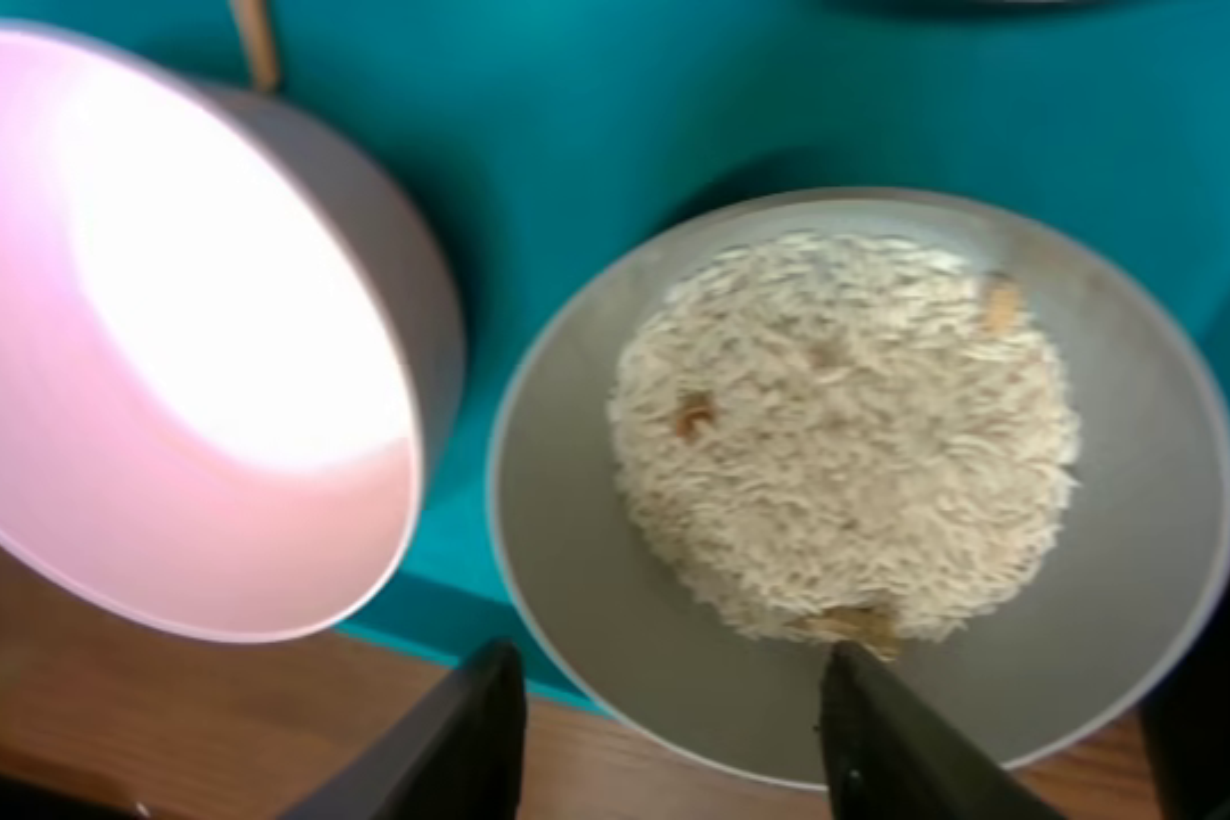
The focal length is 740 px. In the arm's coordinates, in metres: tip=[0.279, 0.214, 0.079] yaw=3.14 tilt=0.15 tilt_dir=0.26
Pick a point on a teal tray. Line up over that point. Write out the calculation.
Teal tray: at (1181, 126)
Spot straight below the gripper: (721, 417)
Error right in the image ≈ 0.079 m
Error up in the image ≈ 0.060 m
Image right, in the arm's axes = (cos(yaw), sin(yaw)) = (cos(3.14), sin(3.14)) = (-1.000, 0.002)
Image up, in the arm's axes = (-sin(yaw), cos(yaw)) = (-0.002, -1.000)
Move = error right · image right + error up · image up = 0.079 · (-1.000, 0.002) + 0.060 · (-0.002, -1.000) = (-0.079, -0.060) m
Target = tip + move = (0.279, 0.214) + (-0.079, -0.060) = (0.200, 0.154) m
Distance to move = √((-0.079)² + (-0.060)²) = 0.099 m
Lined up before the move (within 0.02 m)? 0.099 ≥ 0.02, so no
